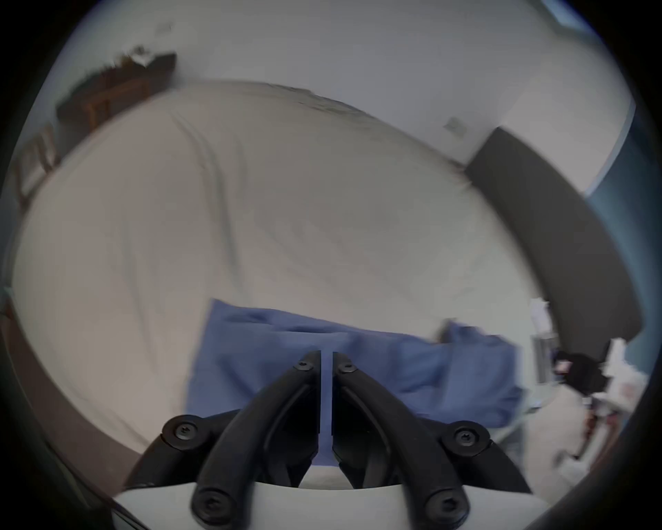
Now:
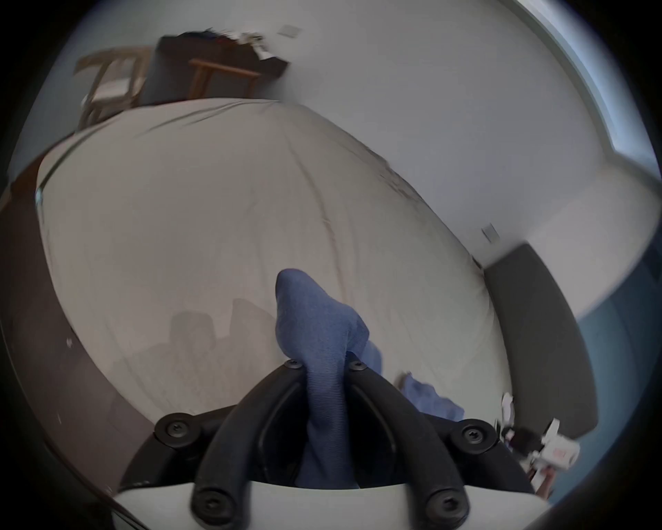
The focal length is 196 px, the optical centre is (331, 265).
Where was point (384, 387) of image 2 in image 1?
on the gripper
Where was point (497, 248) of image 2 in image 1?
[469, 140]
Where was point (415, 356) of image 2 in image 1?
[370, 280]
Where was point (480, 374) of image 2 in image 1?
[493, 279]
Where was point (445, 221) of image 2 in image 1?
[400, 128]
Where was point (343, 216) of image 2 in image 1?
[234, 152]
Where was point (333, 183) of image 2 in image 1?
[226, 128]
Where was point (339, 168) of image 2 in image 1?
[238, 114]
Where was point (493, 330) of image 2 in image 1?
[494, 225]
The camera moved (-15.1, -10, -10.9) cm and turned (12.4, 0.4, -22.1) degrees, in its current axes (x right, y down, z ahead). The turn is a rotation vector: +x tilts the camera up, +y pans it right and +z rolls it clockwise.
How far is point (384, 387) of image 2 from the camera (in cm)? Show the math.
Same point in image 1: it moves with the camera, so can't triangulate
Depth ~ 7.0 cm
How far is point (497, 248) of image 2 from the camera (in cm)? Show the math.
Same point in image 1: (469, 140)
Lens distortion: too large to triangulate
Depth ~ 125.0 cm
